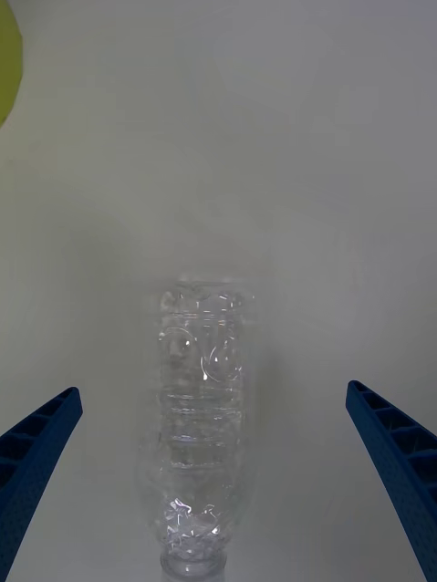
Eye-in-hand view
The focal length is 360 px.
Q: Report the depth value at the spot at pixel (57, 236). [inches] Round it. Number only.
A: 9
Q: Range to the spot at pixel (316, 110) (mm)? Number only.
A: 218
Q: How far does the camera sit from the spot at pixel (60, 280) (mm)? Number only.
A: 225
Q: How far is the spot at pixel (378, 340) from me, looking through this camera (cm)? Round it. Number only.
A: 21
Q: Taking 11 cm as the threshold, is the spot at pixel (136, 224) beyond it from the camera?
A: yes
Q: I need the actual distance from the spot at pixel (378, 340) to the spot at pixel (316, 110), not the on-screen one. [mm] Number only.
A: 144
